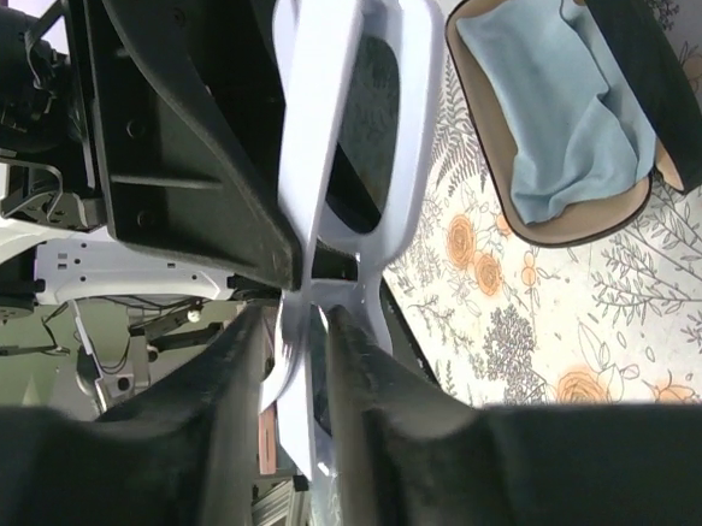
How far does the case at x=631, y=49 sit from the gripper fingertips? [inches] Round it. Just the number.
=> 5
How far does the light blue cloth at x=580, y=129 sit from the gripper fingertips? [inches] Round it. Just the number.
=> 6
